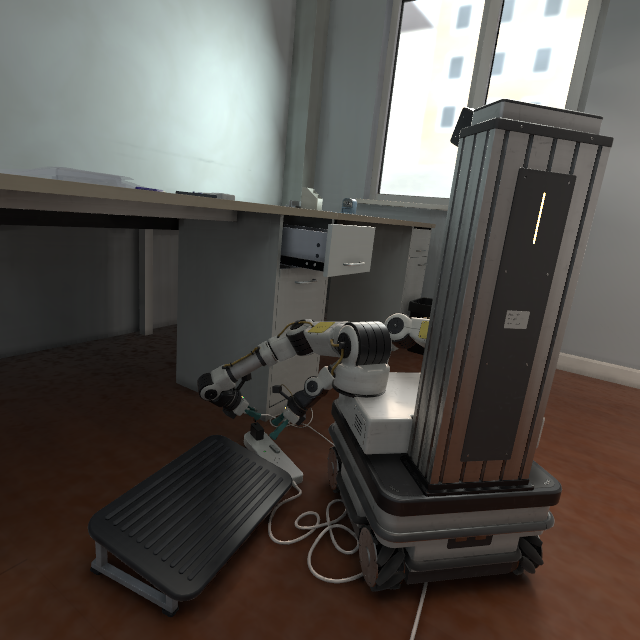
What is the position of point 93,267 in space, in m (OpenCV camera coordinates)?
(-1.116, -0.259, 2.058)

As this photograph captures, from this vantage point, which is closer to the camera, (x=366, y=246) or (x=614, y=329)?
(x=366, y=246)

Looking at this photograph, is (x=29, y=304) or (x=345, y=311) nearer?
(x=29, y=304)

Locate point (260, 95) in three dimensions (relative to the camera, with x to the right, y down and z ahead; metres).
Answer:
(-0.391, -1.475, 2.743)

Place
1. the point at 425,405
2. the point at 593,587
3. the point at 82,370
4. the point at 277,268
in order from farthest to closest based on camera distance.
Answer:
1. the point at 82,370
2. the point at 277,268
3. the point at 593,587
4. the point at 425,405

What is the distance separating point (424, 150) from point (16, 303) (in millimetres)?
3933

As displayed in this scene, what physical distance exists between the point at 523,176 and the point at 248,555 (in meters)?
0.921

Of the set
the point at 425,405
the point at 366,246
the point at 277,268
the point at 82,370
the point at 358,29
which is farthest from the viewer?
the point at 358,29

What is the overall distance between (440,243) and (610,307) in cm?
100.9

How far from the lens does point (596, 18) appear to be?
7.116 ft

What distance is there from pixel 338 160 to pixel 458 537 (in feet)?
8.909

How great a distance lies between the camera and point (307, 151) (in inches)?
118.38

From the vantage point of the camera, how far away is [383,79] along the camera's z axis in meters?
2.843

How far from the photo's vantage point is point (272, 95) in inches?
111.63

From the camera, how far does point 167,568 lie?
2.505ft

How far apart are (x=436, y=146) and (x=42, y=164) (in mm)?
3672

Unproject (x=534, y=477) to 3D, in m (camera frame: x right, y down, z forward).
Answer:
(0.452, 0.332, 0.879)

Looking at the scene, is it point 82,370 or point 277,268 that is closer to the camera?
point 277,268

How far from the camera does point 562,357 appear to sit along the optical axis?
7.956 ft

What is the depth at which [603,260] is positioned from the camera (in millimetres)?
2260

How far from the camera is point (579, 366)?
7.827 feet

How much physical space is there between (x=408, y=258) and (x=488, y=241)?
168.2cm

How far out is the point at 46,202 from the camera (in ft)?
3.021
